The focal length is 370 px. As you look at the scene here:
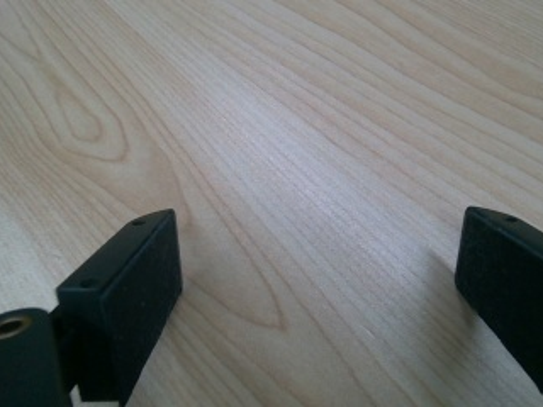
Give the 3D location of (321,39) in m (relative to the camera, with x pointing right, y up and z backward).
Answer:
(0.021, 0.069, -0.154)

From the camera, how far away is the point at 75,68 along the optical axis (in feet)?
0.487

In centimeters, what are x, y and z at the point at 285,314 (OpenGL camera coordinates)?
(0.4, -3.1, -10.1)

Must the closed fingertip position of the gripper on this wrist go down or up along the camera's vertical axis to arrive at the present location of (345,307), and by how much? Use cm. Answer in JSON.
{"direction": "down", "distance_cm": 2.3}

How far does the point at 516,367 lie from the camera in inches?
3.67

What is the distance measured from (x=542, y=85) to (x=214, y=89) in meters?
0.128

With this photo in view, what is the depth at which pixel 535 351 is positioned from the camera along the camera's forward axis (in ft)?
0.212

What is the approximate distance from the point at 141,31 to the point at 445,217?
0.142 meters

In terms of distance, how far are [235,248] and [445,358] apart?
0.065 meters

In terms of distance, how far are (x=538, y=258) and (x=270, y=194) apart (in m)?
0.075

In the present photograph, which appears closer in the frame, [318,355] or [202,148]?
[318,355]

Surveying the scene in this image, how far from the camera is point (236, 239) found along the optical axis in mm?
112

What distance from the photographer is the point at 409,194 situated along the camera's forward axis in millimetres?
118

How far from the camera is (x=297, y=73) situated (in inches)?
5.71

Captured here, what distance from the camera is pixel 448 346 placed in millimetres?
96

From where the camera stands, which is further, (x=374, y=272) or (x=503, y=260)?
(x=374, y=272)

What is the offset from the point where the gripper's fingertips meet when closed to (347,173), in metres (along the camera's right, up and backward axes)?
(0.011, 0.016, -0.011)

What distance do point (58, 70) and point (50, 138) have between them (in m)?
0.034

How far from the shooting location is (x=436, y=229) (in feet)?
0.369

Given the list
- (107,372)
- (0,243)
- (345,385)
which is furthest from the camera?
(0,243)

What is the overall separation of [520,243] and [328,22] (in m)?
0.128

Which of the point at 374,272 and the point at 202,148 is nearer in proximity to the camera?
the point at 374,272

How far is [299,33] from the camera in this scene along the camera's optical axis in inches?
6.16

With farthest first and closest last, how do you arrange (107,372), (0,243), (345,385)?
(0,243)
(345,385)
(107,372)

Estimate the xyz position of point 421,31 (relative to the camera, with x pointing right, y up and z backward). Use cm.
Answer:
(6.5, 7.4, -15.6)

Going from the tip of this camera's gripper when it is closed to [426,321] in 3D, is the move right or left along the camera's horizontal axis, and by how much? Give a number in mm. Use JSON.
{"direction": "right", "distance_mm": 29}

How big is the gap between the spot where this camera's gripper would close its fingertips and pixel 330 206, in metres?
0.009
